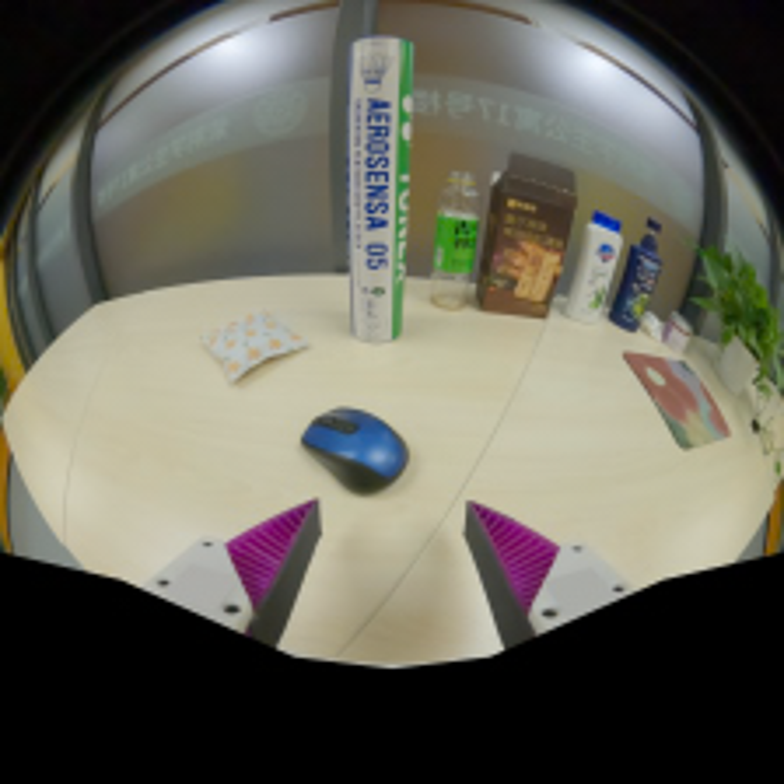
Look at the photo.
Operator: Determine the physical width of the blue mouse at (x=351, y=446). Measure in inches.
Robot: My estimate is 2.1 in.
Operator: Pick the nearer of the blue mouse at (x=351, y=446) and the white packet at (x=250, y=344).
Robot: The blue mouse, it seems.
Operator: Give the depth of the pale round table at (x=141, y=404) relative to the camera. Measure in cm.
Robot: Somewhere near 28.8 cm.
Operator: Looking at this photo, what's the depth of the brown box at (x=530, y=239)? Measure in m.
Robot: 0.362 m, roughly.
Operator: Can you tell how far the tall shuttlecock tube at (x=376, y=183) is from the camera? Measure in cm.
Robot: Roughly 24.8 cm.
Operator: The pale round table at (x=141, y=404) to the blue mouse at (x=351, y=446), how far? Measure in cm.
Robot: 29.4 cm
